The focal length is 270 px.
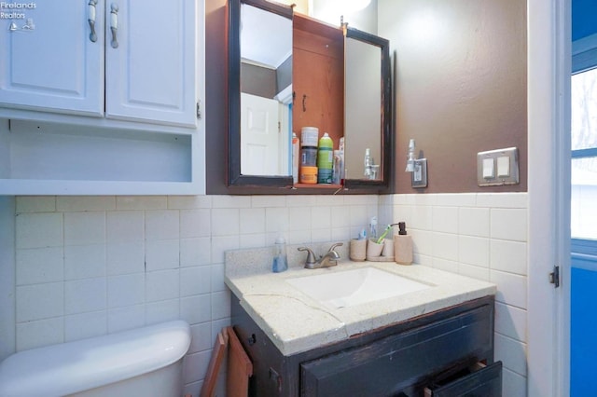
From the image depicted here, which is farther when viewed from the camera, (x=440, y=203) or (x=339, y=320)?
(x=440, y=203)

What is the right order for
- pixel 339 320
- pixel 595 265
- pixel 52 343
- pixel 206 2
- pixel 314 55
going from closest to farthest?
pixel 339 320, pixel 52 343, pixel 206 2, pixel 314 55, pixel 595 265

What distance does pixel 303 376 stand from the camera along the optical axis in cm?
60

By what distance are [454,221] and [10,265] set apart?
1521 millimetres

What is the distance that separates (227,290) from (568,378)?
1185 mm

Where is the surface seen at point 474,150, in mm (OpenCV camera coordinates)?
(685, -187, 1035)

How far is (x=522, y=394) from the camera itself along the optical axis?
890 millimetres

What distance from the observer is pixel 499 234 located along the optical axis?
95cm

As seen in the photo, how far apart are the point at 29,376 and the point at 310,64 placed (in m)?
1.45

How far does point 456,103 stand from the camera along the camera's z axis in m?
1.09

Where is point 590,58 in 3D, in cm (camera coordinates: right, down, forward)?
(174, -84, 158)

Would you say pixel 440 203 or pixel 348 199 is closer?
pixel 440 203

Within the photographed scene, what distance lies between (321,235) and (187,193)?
0.66m

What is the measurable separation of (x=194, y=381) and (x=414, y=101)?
1.53 meters

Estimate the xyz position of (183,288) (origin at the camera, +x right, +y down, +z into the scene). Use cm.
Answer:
(-43, 34, 100)

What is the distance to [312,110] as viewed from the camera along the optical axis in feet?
4.20

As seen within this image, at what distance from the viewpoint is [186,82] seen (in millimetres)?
846

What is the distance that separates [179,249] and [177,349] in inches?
13.2

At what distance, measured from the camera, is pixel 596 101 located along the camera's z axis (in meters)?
1.62

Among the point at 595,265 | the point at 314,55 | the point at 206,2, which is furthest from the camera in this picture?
the point at 595,265

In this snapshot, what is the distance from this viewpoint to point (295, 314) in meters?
0.70

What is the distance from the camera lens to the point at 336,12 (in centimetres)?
133

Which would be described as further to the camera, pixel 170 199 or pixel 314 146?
pixel 314 146
